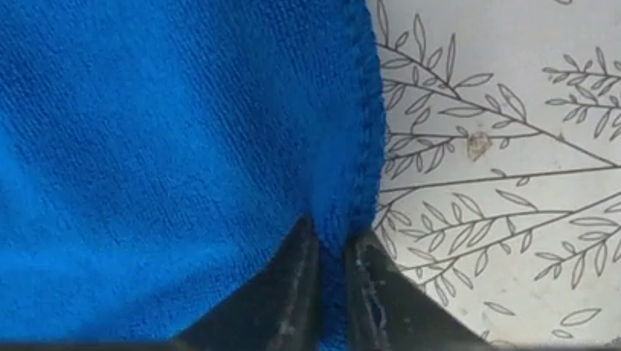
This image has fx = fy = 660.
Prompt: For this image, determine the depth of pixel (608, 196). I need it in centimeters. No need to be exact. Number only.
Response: 14

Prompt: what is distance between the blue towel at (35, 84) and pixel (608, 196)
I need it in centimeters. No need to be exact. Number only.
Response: 13

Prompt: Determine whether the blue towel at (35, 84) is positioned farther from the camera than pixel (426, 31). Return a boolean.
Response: true

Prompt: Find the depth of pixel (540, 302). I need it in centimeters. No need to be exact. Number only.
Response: 15

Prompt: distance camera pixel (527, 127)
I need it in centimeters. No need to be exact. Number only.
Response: 13

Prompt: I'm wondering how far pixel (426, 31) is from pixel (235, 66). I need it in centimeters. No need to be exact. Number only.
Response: 4

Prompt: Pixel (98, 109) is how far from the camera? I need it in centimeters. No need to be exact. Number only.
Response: 15

